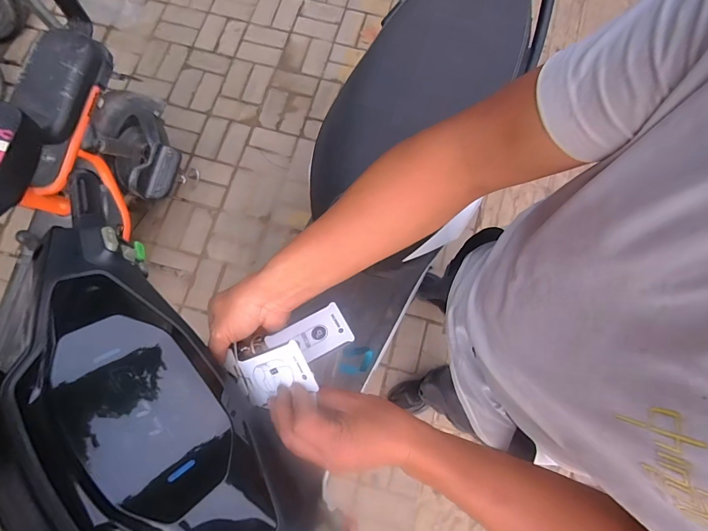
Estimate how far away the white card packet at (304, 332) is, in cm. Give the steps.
Opposite edges: (269, 348), (340, 311)
True size ≈ 8.4 cm
Apparent size = √((340 − 269)² + (348 − 311)²) = 80 px
Focal length ≈ 370 px
Distance from the camera = focal length × true size ÷ apparent size = 370 × 8.4 ÷ 80 = 38.9 cm
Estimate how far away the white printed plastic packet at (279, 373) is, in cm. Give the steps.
Opposite edges: (239, 379), (306, 360)
True size ≈ 6.9 cm
Apparent size = √((306 − 239)² + (379 − 360)²) = 70 px
Distance from the camera = focal length × true size ÷ apparent size = 370 × 6.9 ÷ 70 = 36.5 cm
